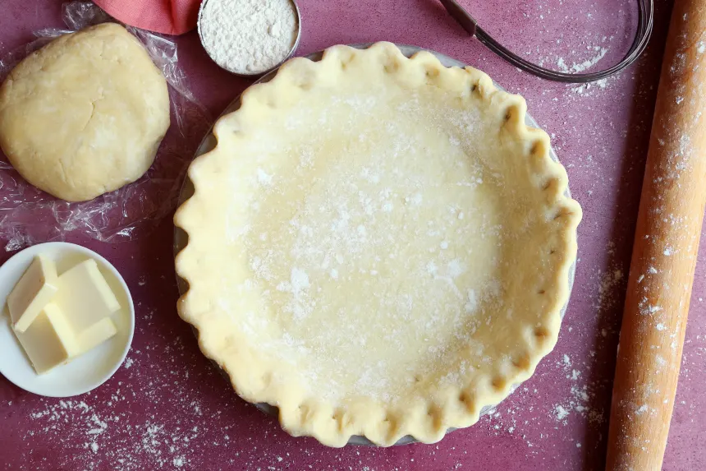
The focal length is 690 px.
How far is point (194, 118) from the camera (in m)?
0.45
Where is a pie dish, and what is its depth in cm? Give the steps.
Pixel: (375, 247)
Opposite edges: (231, 378), (523, 112)
Size in pixels = √((523 − 231)² + (378 − 112)²) = 395 px
Real size ≈ 24.4 cm
Distance = focal length × real size / size in pixels = 690 × 24.4 / 395 = 42.6 cm
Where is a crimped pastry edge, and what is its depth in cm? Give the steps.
Pixel: (450, 398)
Opposite edges: (338, 444), (486, 76)
Size in pixels = √((486 − 338)² + (444 − 76)²) = 397 px
Real size ≈ 23.1 cm
Distance = focal length × real size / size in pixels = 690 × 23.1 / 397 = 40.1 cm
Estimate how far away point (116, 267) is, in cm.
45.6
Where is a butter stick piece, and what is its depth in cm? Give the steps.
Pixel: (32, 293)
Opposite edges: (14, 328), (49, 259)
Size in pixels = √((49 − 14)² + (328 − 259)²) = 77 px
Real size ≈ 4.8 cm
Distance = focal length × real size / size in pixels = 690 × 4.8 / 77 = 43.0 cm
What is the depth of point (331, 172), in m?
0.43
